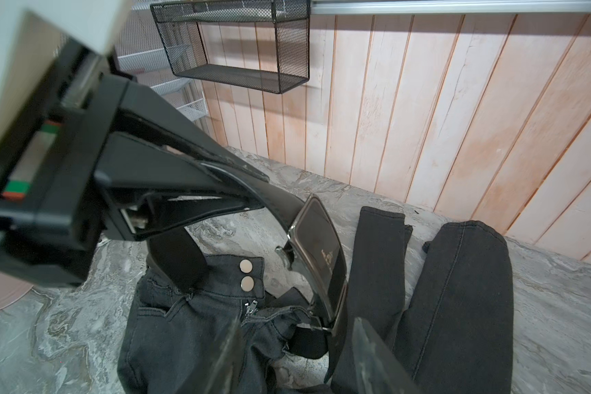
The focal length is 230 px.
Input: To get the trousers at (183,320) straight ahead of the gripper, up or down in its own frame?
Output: down
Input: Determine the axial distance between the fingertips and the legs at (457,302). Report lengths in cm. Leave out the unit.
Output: 19.9
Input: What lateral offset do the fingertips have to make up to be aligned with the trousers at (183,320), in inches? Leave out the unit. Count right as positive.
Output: -6.0
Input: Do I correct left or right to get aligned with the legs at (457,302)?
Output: right
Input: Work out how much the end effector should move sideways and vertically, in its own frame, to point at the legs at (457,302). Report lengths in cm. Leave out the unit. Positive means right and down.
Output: 24.9, 20.7
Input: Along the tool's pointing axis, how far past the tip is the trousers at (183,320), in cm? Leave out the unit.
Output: 14.0
